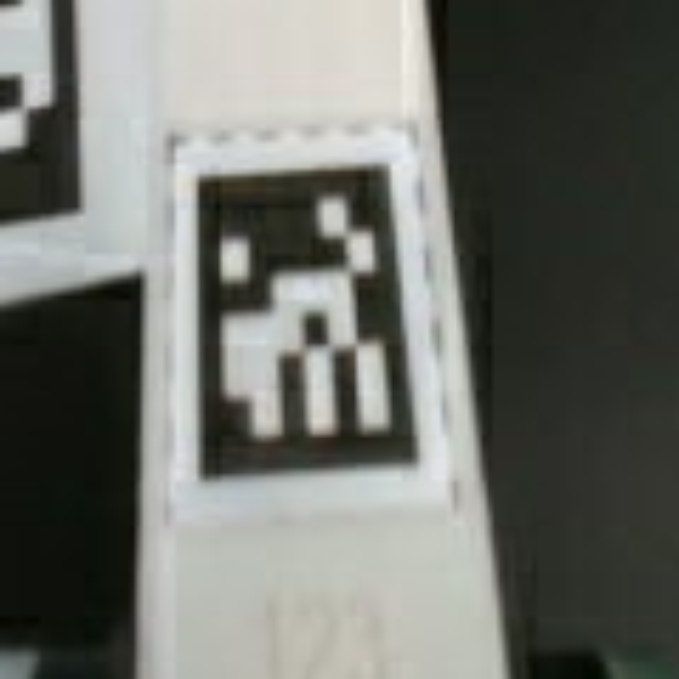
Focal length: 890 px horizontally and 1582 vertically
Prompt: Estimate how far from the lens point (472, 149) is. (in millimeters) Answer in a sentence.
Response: The depth of point (472, 149) is 200 mm.

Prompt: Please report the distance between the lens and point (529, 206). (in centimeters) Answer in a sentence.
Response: The z-distance from the camera to point (529, 206) is 19.6 cm.

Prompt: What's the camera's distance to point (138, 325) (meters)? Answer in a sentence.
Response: From where the picture was taken, point (138, 325) is about 0.177 m away.

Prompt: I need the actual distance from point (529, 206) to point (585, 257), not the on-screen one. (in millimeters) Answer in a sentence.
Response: The real-world distance between point (529, 206) and point (585, 257) is approximately 13 mm.

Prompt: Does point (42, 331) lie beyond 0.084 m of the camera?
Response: Yes.

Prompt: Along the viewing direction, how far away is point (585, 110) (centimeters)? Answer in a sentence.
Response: Relative to the camera, point (585, 110) sits at a depth of 20.7 cm.

